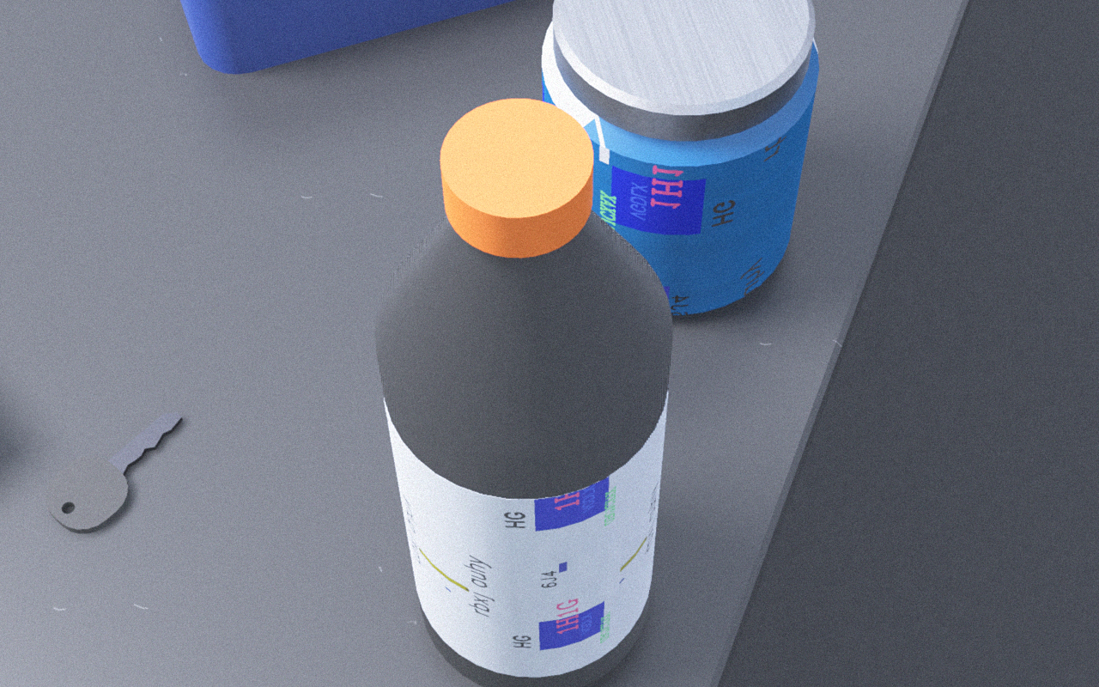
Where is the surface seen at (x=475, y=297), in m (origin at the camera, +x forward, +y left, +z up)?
(0.355, 0.015, 0.009)

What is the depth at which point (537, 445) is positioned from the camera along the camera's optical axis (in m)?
0.37

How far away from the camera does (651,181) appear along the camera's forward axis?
494 mm

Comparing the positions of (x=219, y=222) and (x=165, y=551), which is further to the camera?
(x=219, y=222)

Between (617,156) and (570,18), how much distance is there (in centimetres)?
4.1

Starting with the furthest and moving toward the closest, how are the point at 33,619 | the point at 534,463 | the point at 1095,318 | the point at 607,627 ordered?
the point at 1095,318, the point at 33,619, the point at 607,627, the point at 534,463

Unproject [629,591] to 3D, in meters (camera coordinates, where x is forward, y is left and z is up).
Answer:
(0.456, -0.021, -0.065)

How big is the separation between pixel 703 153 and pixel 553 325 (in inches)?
5.69

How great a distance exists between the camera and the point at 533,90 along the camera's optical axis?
609 millimetres

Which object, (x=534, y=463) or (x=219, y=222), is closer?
(x=534, y=463)

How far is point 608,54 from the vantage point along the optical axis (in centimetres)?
48.3

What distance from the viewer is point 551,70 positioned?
503 millimetres

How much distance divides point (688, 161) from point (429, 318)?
14.4cm

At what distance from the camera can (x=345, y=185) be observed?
586mm

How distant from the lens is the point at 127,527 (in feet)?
1.69

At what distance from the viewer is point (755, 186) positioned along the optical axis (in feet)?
1.65

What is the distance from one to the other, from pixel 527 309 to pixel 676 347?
0.20m
